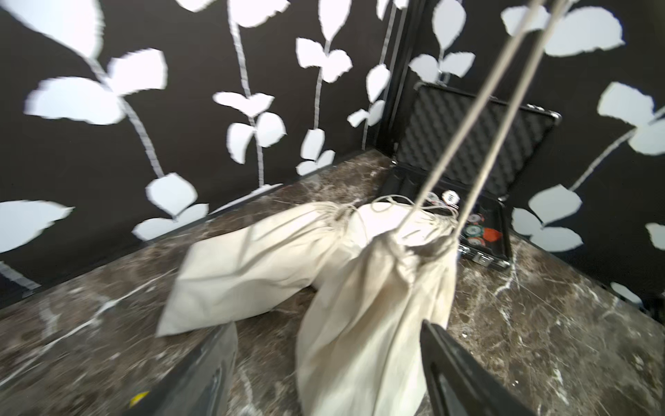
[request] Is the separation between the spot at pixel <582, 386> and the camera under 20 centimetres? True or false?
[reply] false
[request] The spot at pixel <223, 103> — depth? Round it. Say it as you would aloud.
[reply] forty-five centimetres
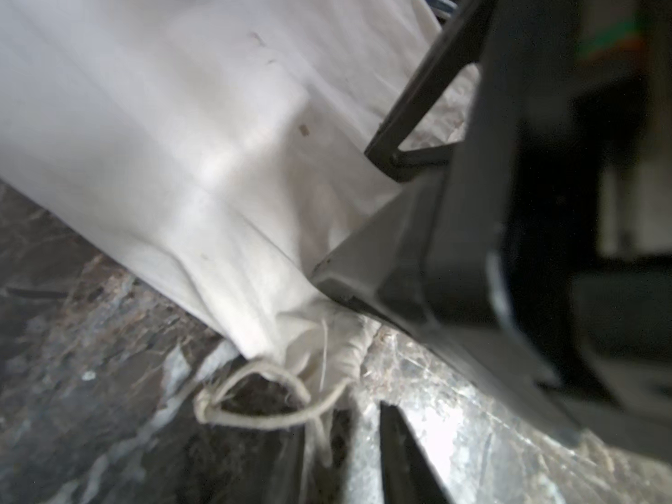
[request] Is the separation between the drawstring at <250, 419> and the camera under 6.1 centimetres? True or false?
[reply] false
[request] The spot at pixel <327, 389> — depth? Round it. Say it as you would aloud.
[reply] eleven centimetres
